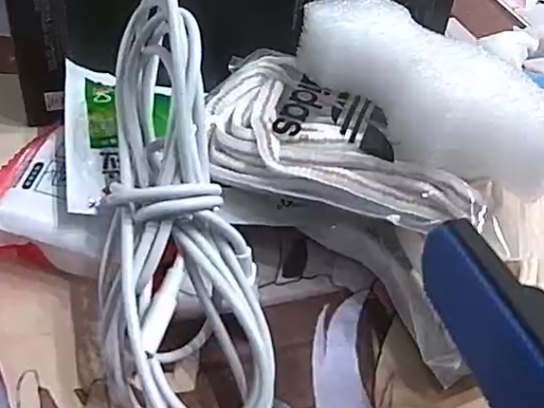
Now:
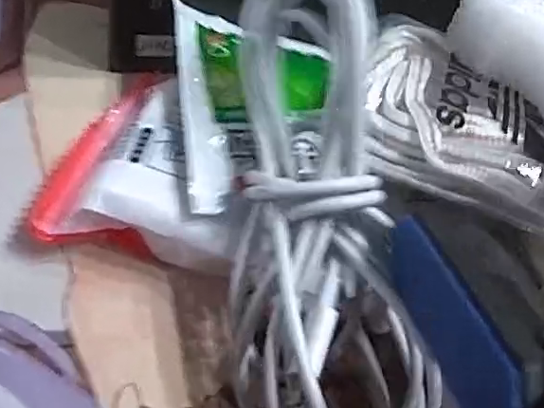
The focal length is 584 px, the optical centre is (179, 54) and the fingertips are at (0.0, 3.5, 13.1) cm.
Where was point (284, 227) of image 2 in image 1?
[131, 229]
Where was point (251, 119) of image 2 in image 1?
[119, 145]
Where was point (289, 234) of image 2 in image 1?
[134, 234]
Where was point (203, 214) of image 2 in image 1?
[73, 222]
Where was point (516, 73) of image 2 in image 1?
[355, 82]
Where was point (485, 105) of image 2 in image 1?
[328, 114]
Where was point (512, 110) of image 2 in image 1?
[356, 115]
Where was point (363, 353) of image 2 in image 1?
[222, 342]
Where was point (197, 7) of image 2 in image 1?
[84, 64]
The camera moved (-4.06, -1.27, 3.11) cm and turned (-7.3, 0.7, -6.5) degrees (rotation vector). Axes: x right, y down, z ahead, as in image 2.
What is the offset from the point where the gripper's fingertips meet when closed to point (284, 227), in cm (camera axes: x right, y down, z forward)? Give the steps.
In image 1: (131, 229)
Lens distortion: small
With the camera's turn undone = (131, 229) rotated by (7.3, -0.7, 6.5) degrees = (110, 144)
Shift in x = 110 - 284 = -174 px
Pixels from centre = 110 - 179 = -69 px
Depth = (focal length × move right - pixels from centre × move ahead) / shift = (584 × (-4.06) - (-69) × 3.11) / (-174) = (-2371.04 - (-214.59)) / (-174) = -2156.45 / (-174) = 12.4 cm
Right of the camera = (x - centre x) × depth / focal length = (284 - 179) × 12.4 / 584 = 2.2 cm
Down from the camera = (y - centre y) × depth / focal length = (227 - 54) × 12.4 / 584 = 3.7 cm
Offset = (right, down, depth) - fingertips = (2.2, 3.7, 12.4) - (0.0, 3.5, 13.1) = (2.2, 0.2, -0.7) cm
If I closed now, would that point be between the fingertips? maybe
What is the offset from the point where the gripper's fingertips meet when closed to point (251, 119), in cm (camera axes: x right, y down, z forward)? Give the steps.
In image 1: (119, 145)
Lens distortion: small
With the camera's turn undone = (119, 145) rotated by (7.3, -0.7, 6.5) degrees = (107, 62)
Shift in x = 107 - 251 = -144 px
Pixels from centre = 107 - 179 = -72 px
Depth = (focal length × move right - pixels from centre × move ahead) / shift = (584 × (-4.06) - (-72) × 3.11) / (-144) = (-2371.04 - (-223.92)) / (-144) = -2147.12 / (-144) = 14.9 cm
Right of the camera = (x - centre x) × depth / focal length = (251 - 179) × 14.9 / 584 = 1.8 cm
Down from the camera = (y - centre y) × depth / focal length = (119 - 54) × 14.9 / 584 = 1.7 cm
Offset = (right, down, depth) - fingertips = (1.8, 1.7, 14.9) - (0.0, 3.5, 13.1) = (1.8, -1.8, 1.8) cm
If I closed now, would that point be between the fingertips? no
